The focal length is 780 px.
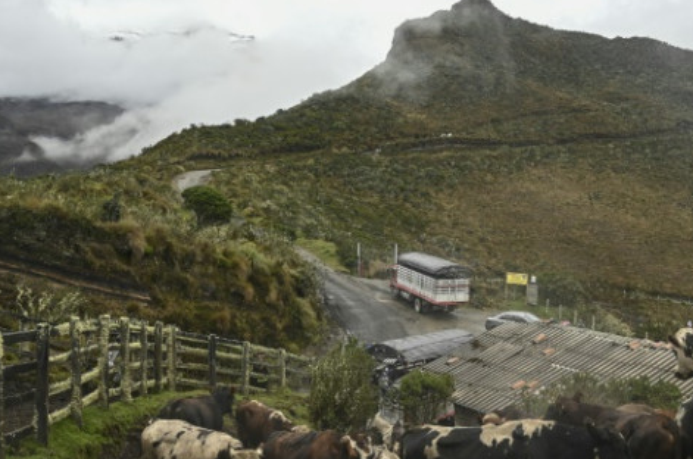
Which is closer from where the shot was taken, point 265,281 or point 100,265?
point 100,265

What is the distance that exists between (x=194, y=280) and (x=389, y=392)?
21.7 ft

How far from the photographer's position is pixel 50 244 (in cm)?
2081

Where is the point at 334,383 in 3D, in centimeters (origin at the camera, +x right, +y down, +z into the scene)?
(-24, 326, 1655)

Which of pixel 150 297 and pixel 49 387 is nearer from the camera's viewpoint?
pixel 49 387

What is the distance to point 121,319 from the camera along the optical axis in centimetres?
1434

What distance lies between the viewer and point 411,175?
78860 millimetres

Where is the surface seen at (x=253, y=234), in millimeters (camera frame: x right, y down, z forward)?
(-4221, 261, 36602)

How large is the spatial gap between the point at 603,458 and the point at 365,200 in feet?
206

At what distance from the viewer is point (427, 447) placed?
29.4 feet

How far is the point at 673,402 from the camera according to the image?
15979 millimetres

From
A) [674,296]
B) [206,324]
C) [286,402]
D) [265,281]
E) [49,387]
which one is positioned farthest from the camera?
[674,296]

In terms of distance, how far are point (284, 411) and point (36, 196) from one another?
10.1 metres

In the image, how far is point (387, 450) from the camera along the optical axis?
41.6ft

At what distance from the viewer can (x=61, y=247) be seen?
20916 millimetres

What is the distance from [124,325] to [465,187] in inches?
2644

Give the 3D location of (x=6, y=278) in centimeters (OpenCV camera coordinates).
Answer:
(-791, 118, 1912)

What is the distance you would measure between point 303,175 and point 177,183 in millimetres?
14952

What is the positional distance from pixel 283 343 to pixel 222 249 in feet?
12.0

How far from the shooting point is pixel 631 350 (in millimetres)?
21281

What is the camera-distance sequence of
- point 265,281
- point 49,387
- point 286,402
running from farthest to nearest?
point 265,281
point 286,402
point 49,387

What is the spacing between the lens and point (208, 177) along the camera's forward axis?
214 feet

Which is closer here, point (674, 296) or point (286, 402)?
point (286, 402)
